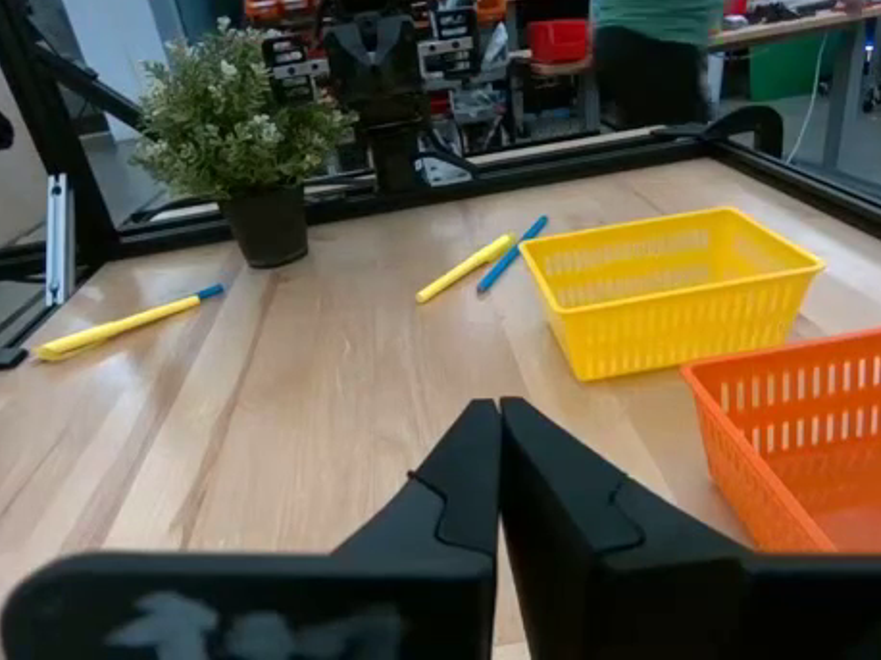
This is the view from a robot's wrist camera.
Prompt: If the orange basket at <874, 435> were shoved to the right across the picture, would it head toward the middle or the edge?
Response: the edge

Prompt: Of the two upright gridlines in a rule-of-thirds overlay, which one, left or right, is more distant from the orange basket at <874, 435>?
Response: left

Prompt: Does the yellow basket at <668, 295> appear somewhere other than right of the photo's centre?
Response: no

